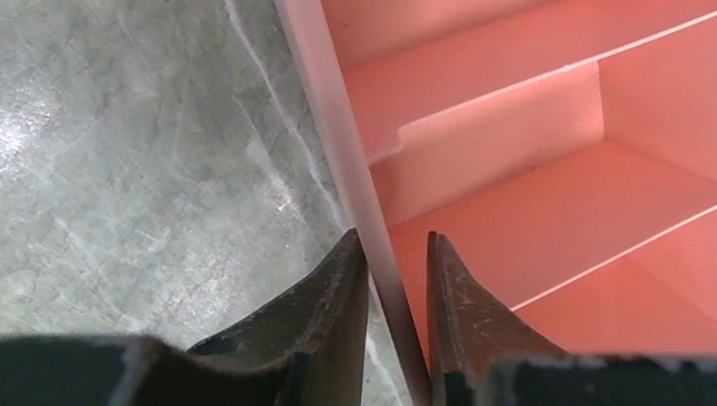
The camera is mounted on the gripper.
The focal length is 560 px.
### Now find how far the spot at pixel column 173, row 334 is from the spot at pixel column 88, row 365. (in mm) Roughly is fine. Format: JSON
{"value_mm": 171}

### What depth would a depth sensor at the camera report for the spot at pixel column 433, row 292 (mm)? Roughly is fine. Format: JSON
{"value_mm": 108}

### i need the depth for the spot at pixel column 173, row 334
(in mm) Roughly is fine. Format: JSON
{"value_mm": 198}

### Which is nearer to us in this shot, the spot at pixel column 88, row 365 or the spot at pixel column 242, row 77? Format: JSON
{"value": "spot at pixel column 88, row 365"}

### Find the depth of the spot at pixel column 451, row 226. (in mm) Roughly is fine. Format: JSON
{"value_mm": 194}

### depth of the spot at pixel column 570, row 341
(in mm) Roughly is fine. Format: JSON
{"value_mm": 194}

